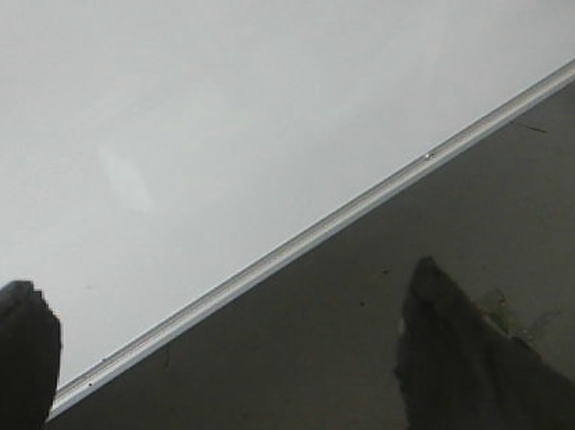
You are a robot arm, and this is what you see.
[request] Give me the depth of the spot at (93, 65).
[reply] It's roughly 34.1 centimeters from the lens.
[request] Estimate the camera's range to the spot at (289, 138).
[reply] That's 42.9 centimeters.
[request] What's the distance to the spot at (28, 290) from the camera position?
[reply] 10.5 centimeters from the camera.
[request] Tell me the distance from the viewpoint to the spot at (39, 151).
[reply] Somewhere near 35.0 centimeters.
